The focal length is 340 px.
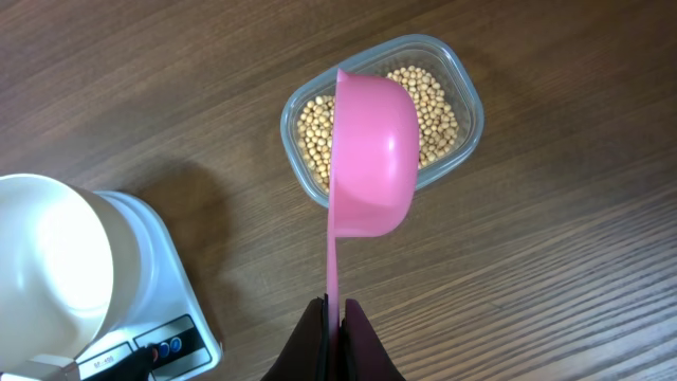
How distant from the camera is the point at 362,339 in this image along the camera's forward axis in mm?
69

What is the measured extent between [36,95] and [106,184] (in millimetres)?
142

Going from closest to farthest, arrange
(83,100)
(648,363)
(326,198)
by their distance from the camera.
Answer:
(326,198) < (648,363) < (83,100)

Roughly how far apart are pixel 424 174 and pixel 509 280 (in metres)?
0.149

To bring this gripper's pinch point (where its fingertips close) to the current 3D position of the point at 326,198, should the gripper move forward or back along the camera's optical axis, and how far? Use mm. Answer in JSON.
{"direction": "forward", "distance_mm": 189}

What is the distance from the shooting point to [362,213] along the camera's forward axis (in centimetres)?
12.5

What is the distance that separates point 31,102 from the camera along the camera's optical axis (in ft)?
1.316

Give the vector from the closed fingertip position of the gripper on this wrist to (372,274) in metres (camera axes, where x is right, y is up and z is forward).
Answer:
(0.038, -0.050, 0.252)

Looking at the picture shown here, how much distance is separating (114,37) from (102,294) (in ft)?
0.943

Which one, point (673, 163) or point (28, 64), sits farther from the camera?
point (28, 64)

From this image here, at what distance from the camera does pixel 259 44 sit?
1.225 ft

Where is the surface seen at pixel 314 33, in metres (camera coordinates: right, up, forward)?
(-0.022, 0.168, 0.367)

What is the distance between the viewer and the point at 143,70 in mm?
387

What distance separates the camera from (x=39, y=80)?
0.402 meters

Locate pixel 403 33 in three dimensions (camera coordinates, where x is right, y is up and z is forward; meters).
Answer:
(0.072, 0.164, 0.357)

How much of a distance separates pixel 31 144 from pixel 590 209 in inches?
24.04

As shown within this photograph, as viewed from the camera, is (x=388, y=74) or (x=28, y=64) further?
(x=28, y=64)

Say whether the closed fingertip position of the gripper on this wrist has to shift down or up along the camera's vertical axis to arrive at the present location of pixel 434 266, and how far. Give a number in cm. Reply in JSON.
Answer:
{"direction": "down", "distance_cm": 4.1}

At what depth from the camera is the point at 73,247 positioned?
1.122 ft

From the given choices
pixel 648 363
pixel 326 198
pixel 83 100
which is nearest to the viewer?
pixel 326 198

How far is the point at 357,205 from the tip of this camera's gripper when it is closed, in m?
0.042

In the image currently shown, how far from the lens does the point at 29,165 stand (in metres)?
0.396

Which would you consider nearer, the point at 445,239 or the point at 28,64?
the point at 445,239

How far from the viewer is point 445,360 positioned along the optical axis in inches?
13.14

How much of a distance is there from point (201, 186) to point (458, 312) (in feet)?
0.969

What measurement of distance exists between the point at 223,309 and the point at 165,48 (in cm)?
29.8

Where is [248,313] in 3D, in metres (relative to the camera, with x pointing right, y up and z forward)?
(-0.091, -0.129, 0.358)
